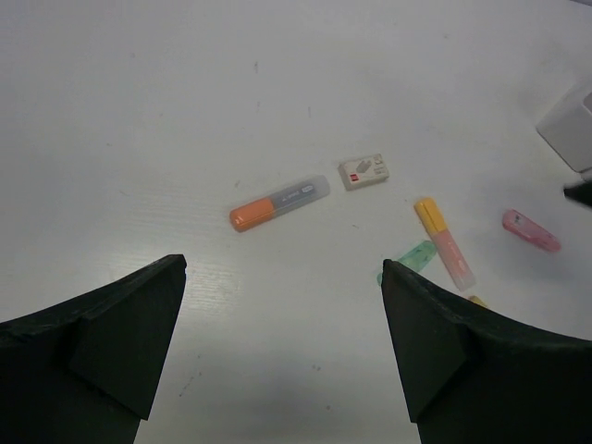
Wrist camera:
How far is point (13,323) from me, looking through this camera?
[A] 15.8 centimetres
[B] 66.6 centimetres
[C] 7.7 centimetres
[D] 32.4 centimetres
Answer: C
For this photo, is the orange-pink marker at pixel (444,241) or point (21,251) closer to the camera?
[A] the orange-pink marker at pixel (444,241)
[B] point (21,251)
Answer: B
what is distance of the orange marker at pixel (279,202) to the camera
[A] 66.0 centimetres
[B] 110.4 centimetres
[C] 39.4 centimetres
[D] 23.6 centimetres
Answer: C
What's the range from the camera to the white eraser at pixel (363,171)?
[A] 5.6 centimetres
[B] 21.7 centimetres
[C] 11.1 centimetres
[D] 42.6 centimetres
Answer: D
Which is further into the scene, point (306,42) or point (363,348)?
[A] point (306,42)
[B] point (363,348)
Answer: A
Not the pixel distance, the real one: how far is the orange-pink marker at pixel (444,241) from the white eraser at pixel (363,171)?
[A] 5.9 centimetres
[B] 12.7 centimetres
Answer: B
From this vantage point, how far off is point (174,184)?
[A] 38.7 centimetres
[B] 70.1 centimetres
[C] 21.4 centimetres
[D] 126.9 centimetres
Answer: A
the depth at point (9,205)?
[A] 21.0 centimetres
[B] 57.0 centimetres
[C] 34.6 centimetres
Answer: C
